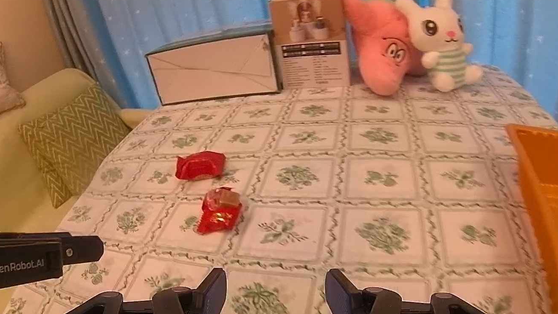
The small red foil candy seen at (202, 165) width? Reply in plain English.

The true width of the small red foil candy seen at (202, 165) is 0.036 metres.

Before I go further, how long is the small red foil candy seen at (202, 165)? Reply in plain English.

The overall length of the small red foil candy seen at (202, 165) works out to 0.067 metres.

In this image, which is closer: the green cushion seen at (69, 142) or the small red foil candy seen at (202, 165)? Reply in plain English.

Comparing how far the green cushion seen at (69, 142) and the small red foil candy seen at (202, 165) are from the camera, the nearer is the small red foil candy.

